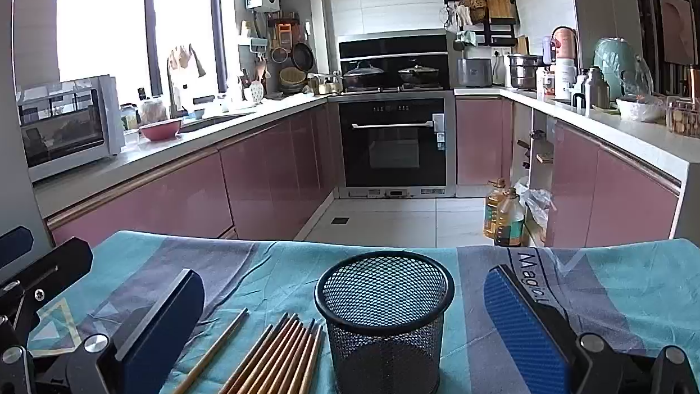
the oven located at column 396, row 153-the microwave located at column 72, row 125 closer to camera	the microwave
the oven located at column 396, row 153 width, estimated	81.1 centimetres
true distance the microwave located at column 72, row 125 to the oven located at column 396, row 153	208.7 centimetres
